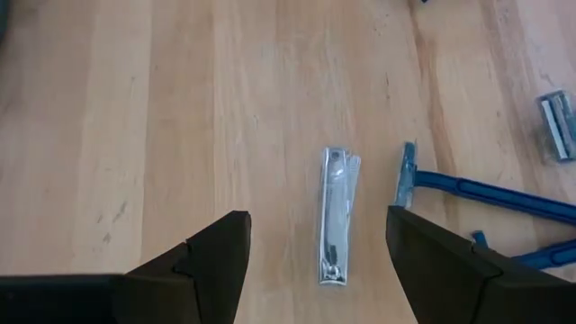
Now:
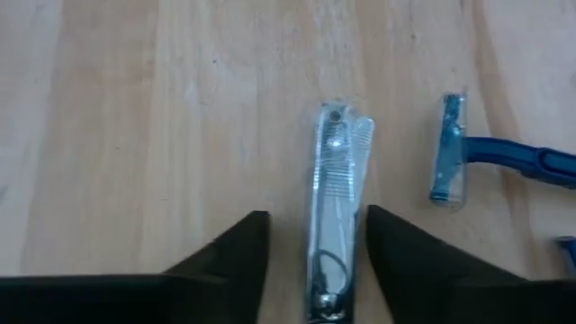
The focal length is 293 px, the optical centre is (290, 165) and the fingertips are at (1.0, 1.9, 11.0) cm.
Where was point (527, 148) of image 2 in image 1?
[451, 178]
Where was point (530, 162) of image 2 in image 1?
[451, 187]
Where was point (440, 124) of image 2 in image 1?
[401, 161]
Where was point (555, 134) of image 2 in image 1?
[477, 165]
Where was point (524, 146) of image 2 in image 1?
[449, 177]
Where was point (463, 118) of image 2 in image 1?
[415, 158]
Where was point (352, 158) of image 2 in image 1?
[346, 184]
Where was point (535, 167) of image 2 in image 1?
[454, 190]
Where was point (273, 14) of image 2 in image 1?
[292, 83]
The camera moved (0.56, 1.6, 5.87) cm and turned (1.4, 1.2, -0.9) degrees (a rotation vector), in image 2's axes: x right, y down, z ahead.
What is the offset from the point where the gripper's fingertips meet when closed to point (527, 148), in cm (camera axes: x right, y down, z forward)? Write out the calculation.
Same point in image 1: (451, 178)
Lens distortion: small
Corrected for the turn = (451, 178) rotated by (-1.4, -1.2, 0.9) degrees = (443, 187)
Parallax in x = 443 − 527 = -84 px
Pixels from centre = 443 − 290 = 153 px
Depth = (focal length × move right − pixels from centre × move ahead) ÷ parallax = (293 × 0.56 − 153 × 5.87) ÷ (-84) = (164.08 − 898.11) ÷ (-84) = -734.03 ÷ (-84) = 8.7 cm
Right of the camera = (x − centre x) × depth ÷ focal length = (527 − 290) × 8.7 ÷ 293 = 7.0 cm
Down from the camera = (y − centre y) × depth ÷ focal length = (148 − 165) × 8.7 ÷ 293 = -0.5 cm
From the fingertips = (right, down, depth) − fingertips = (7.0, -0.5, 8.7) − (1.0, 1.9, 11.0) = (6.0, -2.4, -2.3) cm
Between the fingers? no
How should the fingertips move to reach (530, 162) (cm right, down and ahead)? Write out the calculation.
Same point in image 1: (451, 187)
Lens distortion: small
Corrected for the turn = (451, 187) rotated by (-1.4, -1.2, 0.9) degrees = (443, 196)
Parallax in x = 443 − 530 = -87 px
Pixels from centre = 443 − 290 = 153 px
Depth = (focal length × move right − pixels from centre × move ahead) ÷ parallax = (293 × 0.56 − 153 × 5.87) ÷ (-87) = (164.08 − 898.11) ÷ (-87) = -734.03 ÷ (-87) = 8.4 cm
Right of the camera = (x − centre x) × depth ÷ focal length = (530 − 290) × 8.4 ÷ 293 = 6.9 cm
Down from the camera = (y − centre y) × depth ÷ focal length = (162 − 165) × 8.4 ÷ 293 = -0.1 cm
From the fingertips = (right, down, depth) − fingertips = (6.9, -0.1, 8.4) − (1.0, 1.9, 11.0) = (5.9, -2.0, -2.6) cm
Between the fingers? no
